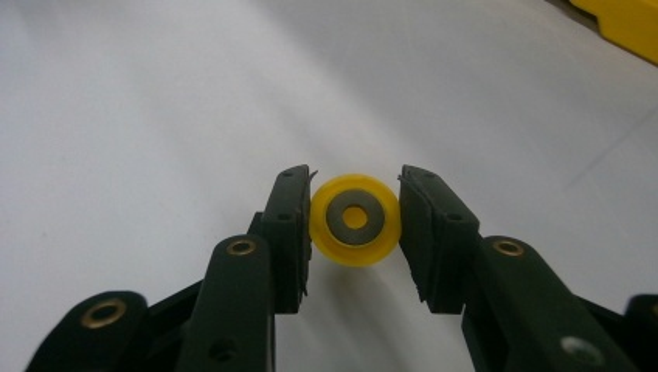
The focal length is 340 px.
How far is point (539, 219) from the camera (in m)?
0.136
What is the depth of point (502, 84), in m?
0.175
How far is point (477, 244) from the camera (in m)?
0.070
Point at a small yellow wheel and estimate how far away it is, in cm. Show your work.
Location: (354, 225)
Edges: (355, 174), (355, 265)
Size in pixels = 265 − 174 = 91 px
True size ≈ 2.4 cm
Depth = focal length × true size ÷ size in pixels = 340 × 2.4 ÷ 91 = 9.0 cm
